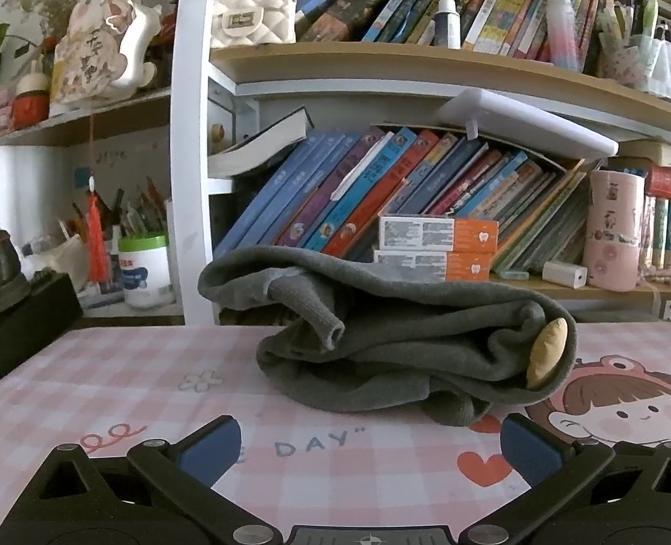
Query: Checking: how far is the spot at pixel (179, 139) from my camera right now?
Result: 0.418 metres
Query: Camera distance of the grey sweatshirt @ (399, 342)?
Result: 0.265 metres
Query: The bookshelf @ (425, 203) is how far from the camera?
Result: 0.517 metres
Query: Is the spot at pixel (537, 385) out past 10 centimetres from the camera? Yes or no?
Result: yes
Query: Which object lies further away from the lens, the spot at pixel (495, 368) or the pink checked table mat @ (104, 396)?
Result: the pink checked table mat @ (104, 396)
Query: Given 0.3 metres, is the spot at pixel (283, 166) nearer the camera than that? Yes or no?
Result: no
